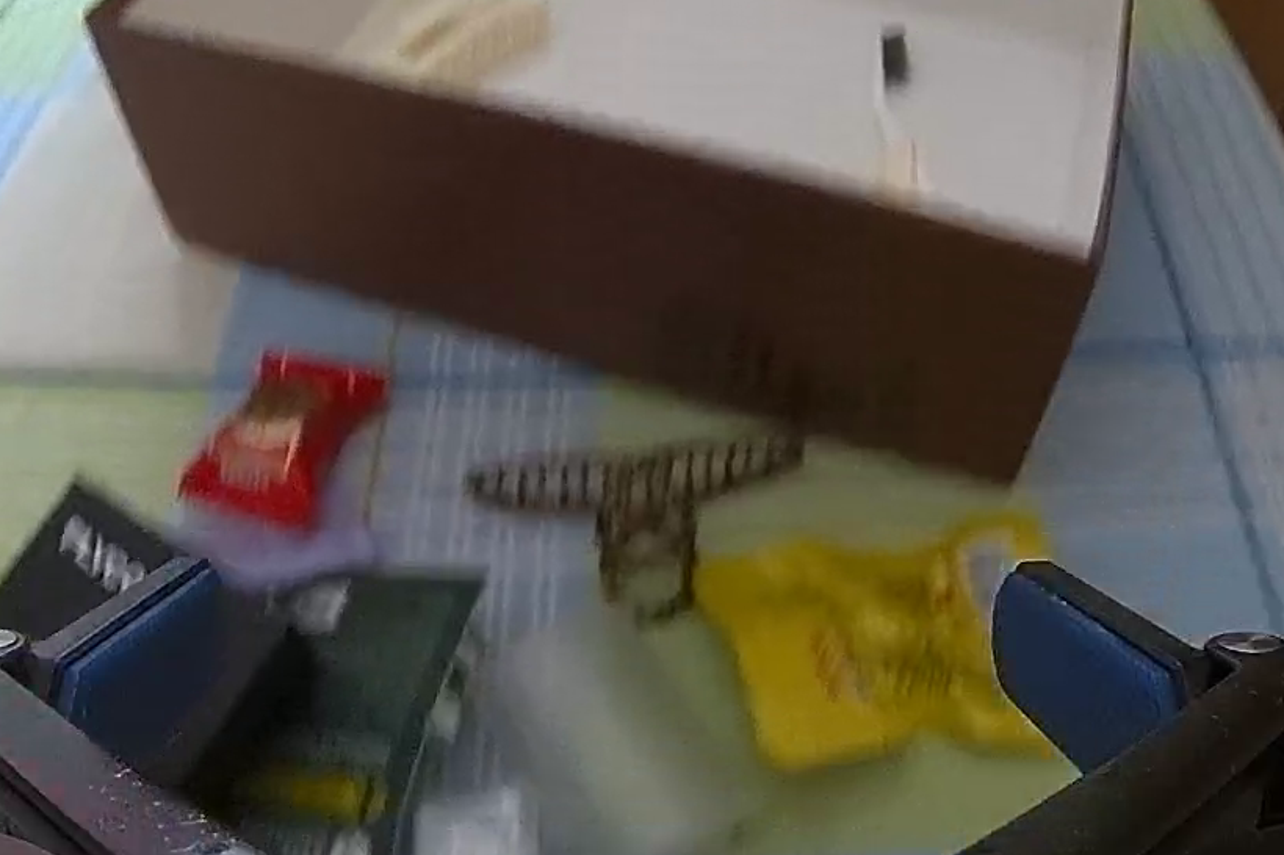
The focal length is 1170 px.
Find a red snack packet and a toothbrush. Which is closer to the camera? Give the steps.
Red snack packet: pixel (285, 437), depth ≈ 37.8 cm
Toothbrush: pixel (896, 140), depth ≈ 47.8 cm
Depths: 37.8 < 47.8
Answer: red snack packet
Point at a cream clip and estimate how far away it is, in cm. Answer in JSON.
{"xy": [458, 30], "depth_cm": 50.7}
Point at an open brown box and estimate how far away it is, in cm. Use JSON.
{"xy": [583, 241], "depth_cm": 36.0}
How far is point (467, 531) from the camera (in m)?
0.379
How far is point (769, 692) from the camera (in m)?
0.302
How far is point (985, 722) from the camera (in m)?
0.312
